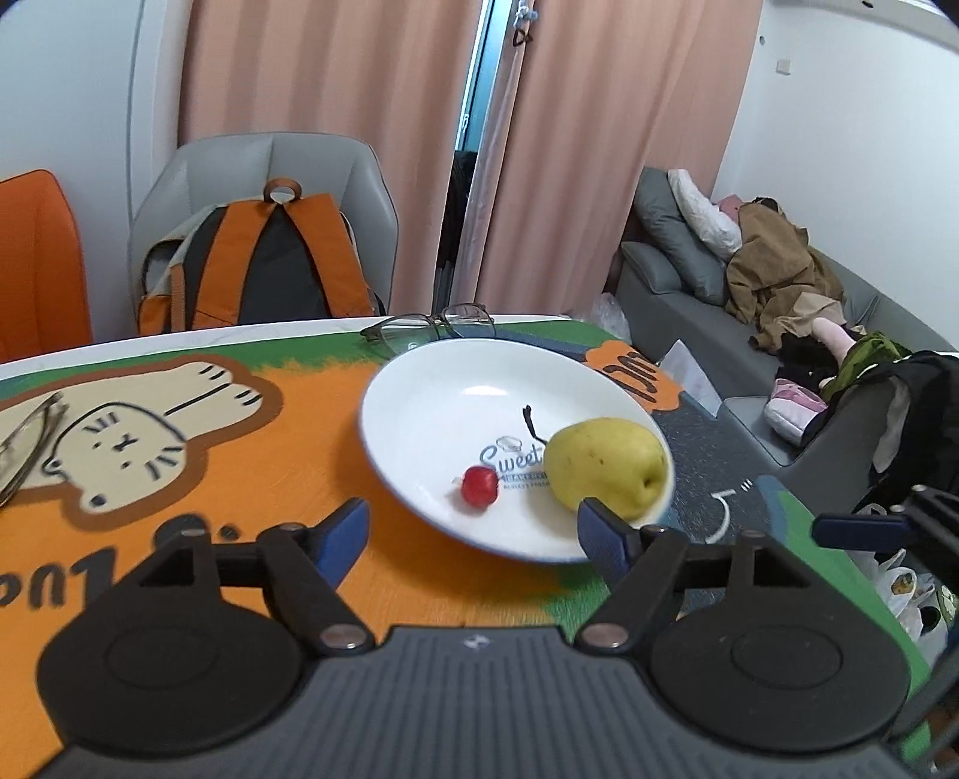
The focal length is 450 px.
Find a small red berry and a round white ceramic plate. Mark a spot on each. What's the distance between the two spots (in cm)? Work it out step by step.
Small red berry: pixel (480, 482), depth ≈ 24.8 cm
Round white ceramic plate: pixel (444, 409), depth ≈ 31.2 cm
Gap across the image ≈ 4.7 cm
Depth gap = 31.2 - 24.8 = 6.4 cm
Distance = √(gap across the image² + depth gap²) = √(4.7² + 6.4²) = 7.9 cm
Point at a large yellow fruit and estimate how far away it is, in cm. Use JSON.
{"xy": [614, 461], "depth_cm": 22.7}
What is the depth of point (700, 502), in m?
0.302
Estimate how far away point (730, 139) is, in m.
1.868
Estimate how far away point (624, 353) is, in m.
0.478
